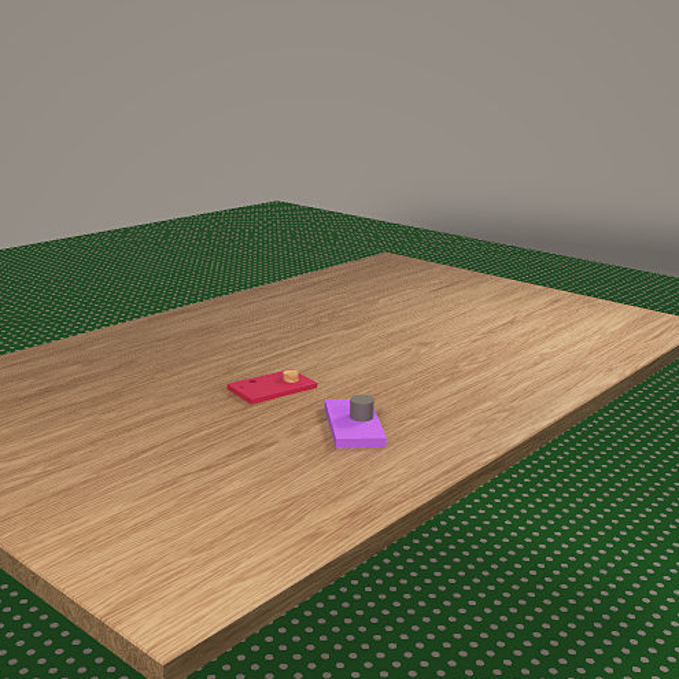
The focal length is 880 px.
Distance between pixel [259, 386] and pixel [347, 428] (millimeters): 188
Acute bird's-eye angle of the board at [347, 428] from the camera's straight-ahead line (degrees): 8
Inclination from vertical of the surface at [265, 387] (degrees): 89
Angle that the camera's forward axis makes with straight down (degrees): 71
